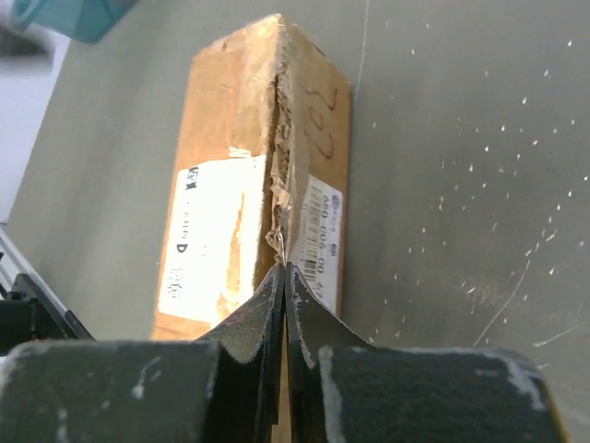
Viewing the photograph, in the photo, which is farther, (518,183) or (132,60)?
(132,60)

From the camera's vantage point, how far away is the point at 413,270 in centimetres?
18.7

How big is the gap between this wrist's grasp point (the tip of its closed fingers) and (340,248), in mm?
60

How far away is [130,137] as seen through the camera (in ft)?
1.314

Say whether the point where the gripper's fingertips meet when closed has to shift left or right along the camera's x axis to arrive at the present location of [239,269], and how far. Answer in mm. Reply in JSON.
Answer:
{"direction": "left", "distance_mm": 19}

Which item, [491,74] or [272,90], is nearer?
[272,90]

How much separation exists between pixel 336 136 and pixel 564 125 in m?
0.108

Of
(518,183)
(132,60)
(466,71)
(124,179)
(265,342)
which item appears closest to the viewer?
(265,342)

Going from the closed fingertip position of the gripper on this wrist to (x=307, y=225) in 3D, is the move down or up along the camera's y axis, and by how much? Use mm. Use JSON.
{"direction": "up", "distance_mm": 20}

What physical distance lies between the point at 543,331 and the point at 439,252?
5.4 centimetres

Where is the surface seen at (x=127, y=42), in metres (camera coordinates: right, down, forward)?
(-0.214, -0.232, 0.458)

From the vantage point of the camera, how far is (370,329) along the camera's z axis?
19.5cm

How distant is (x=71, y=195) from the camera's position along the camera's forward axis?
0.463 meters

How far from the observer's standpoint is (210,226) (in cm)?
16.5

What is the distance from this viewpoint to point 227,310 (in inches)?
5.91

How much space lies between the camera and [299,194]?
16.2 cm

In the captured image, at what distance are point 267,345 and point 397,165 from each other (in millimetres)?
157

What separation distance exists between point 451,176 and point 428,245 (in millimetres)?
38

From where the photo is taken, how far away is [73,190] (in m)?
0.465

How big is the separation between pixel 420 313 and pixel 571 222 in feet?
0.251

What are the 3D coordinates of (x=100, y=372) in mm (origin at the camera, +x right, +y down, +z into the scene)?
(-17, 13, 32)

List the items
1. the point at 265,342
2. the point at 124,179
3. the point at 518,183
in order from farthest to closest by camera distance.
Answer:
the point at 124,179
the point at 518,183
the point at 265,342

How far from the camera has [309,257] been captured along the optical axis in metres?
0.165

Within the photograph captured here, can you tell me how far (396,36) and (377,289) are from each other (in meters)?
0.155

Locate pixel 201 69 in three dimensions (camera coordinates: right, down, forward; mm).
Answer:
(-52, -86, 199)

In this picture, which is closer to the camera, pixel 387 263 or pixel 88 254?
pixel 387 263

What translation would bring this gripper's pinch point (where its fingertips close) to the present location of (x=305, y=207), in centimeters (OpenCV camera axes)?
(0.9, -2.8, 1.6)
